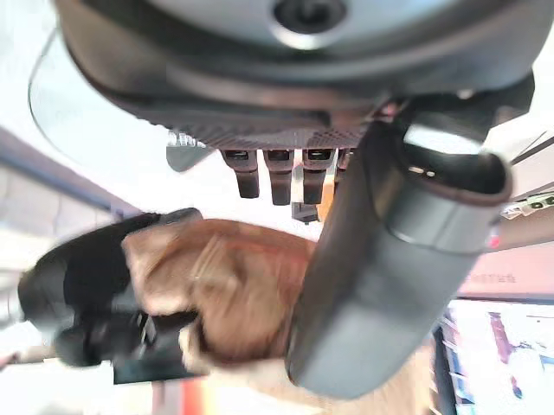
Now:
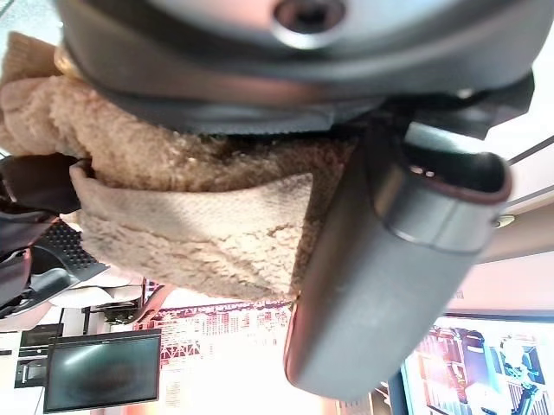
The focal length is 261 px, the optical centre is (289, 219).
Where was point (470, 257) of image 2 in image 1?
on the gripper
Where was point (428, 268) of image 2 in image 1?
on the gripper
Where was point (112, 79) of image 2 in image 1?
on the gripper
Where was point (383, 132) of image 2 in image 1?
on the gripper
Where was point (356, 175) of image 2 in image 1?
on the gripper
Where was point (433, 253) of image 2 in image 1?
on the gripper
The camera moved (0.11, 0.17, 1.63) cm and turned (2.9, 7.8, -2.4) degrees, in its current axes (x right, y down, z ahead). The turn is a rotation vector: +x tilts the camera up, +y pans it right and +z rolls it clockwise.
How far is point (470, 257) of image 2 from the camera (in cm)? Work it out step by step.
Match in image 1: it moves with the camera, so can't triangulate
Estimated depth ≈ 6.0 cm
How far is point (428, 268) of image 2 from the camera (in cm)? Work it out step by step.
Match in image 1: it moves with the camera, so can't triangulate
Estimated depth ≈ 6.2 cm
